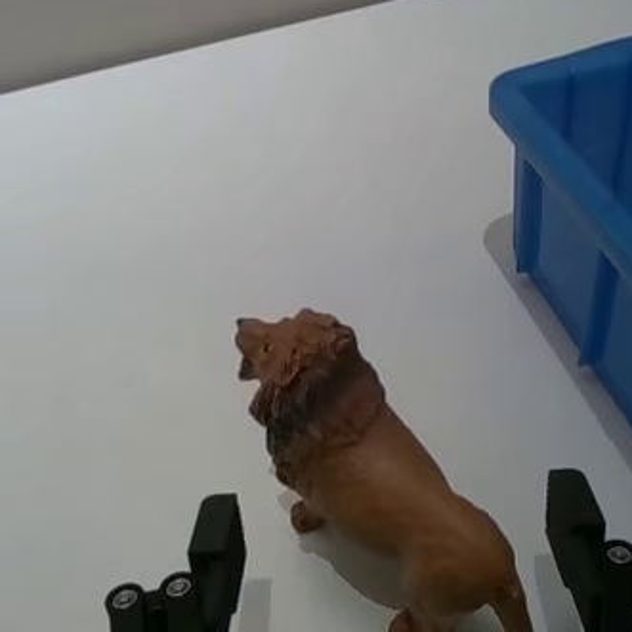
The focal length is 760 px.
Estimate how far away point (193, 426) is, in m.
0.239
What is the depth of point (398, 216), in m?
0.303
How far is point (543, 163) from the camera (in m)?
0.204
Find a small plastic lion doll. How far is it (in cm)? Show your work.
Pixel: (367, 495)
Edge pixels: (242, 320), (463, 617)
Span in the image = sqrt((463 - 242)**2 + (617 - 320)**2) = 370 px
Actual span ~ 7.9 cm
Distance = focal length * actual span / span in the image = 760 * 7.9 / 370 = 16.2 cm
